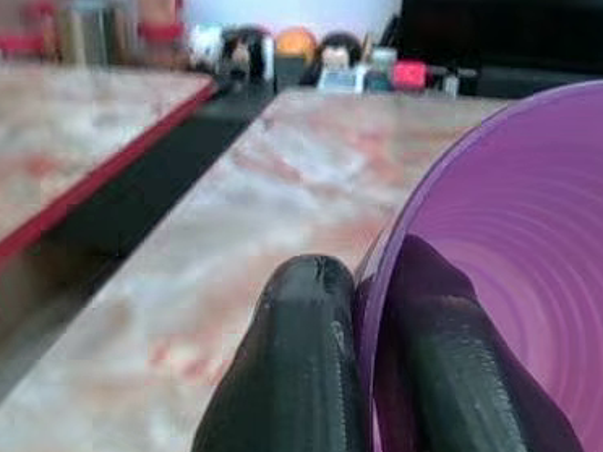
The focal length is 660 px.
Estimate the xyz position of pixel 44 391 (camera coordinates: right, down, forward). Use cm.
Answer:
(-13.2, 8.5, 33.5)

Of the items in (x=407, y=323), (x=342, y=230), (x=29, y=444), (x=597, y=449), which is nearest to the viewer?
(x=407, y=323)

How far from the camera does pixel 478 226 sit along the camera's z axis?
14.1 cm

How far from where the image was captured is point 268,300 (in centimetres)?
7.9

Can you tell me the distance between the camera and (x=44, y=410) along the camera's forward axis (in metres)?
0.32

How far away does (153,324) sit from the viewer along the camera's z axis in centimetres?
38.9

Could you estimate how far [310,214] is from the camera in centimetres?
53.0

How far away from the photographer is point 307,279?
0.08 meters

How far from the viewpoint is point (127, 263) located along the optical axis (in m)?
0.46

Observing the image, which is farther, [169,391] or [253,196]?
[253,196]

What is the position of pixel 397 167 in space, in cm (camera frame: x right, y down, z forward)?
(9.3, -5.6, 63.1)

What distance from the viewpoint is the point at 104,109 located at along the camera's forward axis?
31.47 inches

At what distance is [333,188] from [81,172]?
233 mm

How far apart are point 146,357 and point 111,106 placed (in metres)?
0.53

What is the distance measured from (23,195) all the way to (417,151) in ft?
1.23

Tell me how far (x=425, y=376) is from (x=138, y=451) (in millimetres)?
265

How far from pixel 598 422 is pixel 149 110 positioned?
2.385 feet

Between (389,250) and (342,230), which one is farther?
(342,230)

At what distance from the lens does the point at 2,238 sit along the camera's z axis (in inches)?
19.15

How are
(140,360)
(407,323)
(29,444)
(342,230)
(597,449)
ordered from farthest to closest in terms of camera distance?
(342,230) > (140,360) > (29,444) > (597,449) > (407,323)

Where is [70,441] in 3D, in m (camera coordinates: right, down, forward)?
(-0.107, 0.100, 0.304)

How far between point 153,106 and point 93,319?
1.560 feet

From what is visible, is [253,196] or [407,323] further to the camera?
[253,196]
